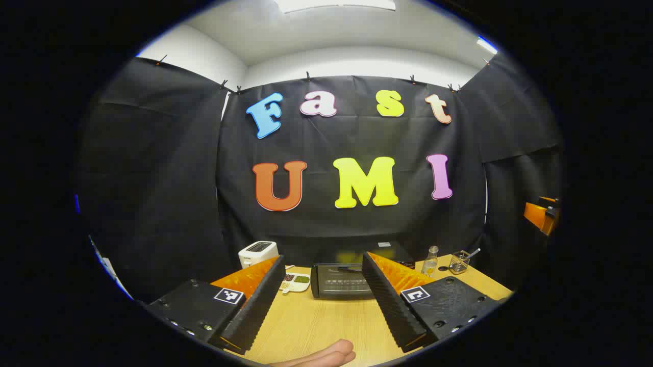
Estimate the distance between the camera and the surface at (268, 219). 78.0 cm.
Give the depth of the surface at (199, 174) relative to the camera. 63.7 cm.
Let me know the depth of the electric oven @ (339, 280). 41.5 cm.
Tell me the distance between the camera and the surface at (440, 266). 52.7 cm.
